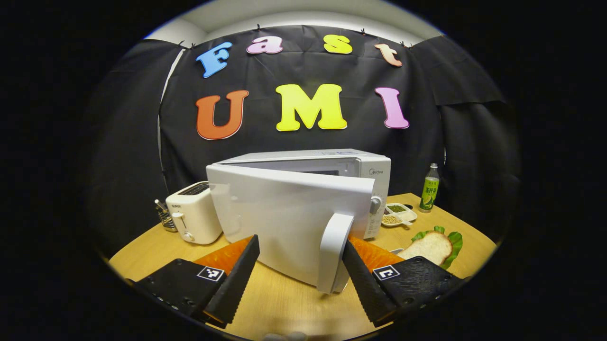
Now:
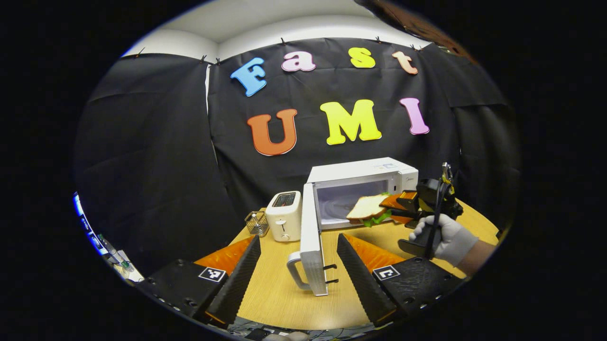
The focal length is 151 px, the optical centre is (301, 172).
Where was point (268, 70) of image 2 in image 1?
[233, 53]
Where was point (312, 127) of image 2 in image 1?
[263, 110]
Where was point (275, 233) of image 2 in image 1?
[179, 229]
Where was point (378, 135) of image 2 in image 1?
[343, 125]
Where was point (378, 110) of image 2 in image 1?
[347, 96]
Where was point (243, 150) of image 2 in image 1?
[186, 133]
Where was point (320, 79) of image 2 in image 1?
[283, 61]
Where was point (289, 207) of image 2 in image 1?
[192, 196]
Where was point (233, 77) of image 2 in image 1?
[198, 60]
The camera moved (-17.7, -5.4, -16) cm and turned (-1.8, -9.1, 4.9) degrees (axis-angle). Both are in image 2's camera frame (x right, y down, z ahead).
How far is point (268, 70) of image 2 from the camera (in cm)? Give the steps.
Match in image 1: (233, 53)
Lens distortion: too large to triangulate
Depth ~ 75.6 cm
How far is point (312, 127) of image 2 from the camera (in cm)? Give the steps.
Match in image 1: (263, 110)
Lens distortion: too large to triangulate
Depth ~ 83.4 cm
